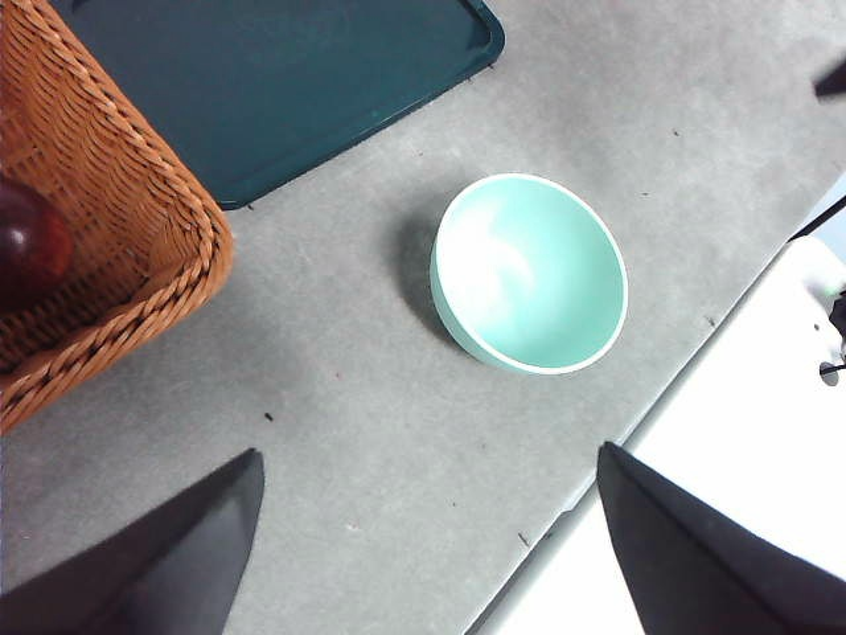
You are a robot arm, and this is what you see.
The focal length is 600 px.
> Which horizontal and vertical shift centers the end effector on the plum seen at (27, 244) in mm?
Left 167 millimetres and up 13 millimetres
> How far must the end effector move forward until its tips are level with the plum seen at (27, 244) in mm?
136 millimetres
